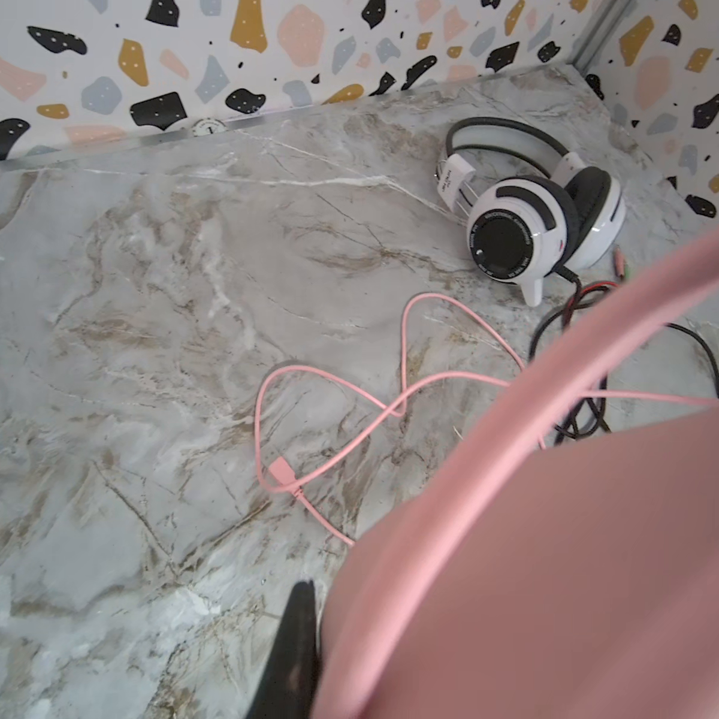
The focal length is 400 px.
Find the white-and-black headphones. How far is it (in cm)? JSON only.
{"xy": [544, 226], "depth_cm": 36.8}
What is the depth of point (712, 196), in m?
0.590
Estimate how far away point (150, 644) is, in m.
0.279
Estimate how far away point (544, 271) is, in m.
0.391
